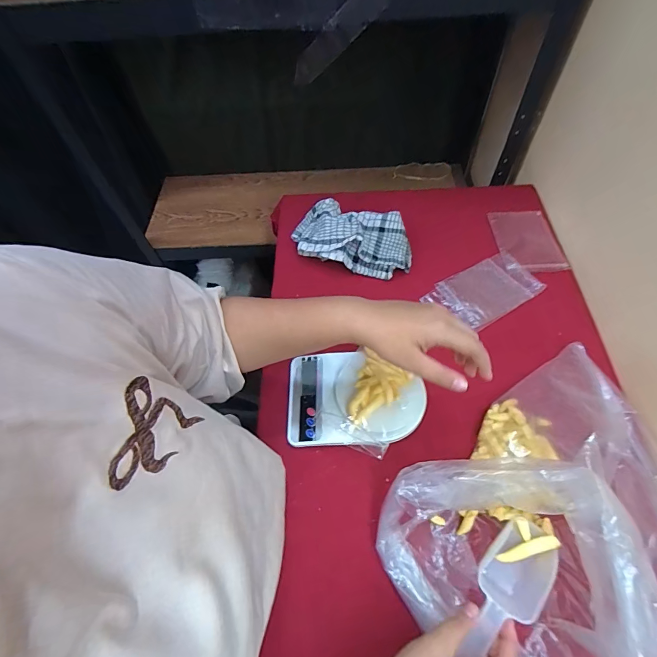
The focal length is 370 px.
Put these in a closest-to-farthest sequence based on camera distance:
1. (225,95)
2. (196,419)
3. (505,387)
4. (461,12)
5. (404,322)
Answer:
(196,419)
(404,322)
(505,387)
(461,12)
(225,95)

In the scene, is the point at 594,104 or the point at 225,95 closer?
the point at 594,104

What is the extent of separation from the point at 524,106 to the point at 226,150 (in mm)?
960

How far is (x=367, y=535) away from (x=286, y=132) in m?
1.182

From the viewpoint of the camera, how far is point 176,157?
4.327 feet

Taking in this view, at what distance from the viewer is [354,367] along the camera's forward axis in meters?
0.499

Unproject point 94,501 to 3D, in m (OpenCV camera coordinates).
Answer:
(-0.126, 0.093, 0.197)

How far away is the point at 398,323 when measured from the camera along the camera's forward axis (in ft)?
1.126

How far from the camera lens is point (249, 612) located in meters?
0.266

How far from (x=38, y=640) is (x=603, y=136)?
0.910m

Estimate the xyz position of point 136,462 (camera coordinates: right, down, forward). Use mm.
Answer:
(-116, 81, 221)

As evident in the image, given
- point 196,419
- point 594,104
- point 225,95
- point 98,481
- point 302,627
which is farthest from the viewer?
point 225,95

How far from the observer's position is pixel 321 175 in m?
1.079

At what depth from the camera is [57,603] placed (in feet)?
0.529

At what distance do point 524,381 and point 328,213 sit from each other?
40.8 centimetres

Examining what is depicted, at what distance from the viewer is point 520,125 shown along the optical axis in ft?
2.349

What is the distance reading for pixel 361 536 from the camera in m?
0.430

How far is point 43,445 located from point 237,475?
0.477 ft

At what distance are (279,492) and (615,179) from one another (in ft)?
2.517

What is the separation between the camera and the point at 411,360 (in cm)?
34.2

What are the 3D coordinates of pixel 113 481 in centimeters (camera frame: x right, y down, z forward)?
(-12.1, 8.6, 20.7)

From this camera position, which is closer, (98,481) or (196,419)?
(98,481)

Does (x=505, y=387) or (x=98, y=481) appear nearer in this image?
(x=98, y=481)
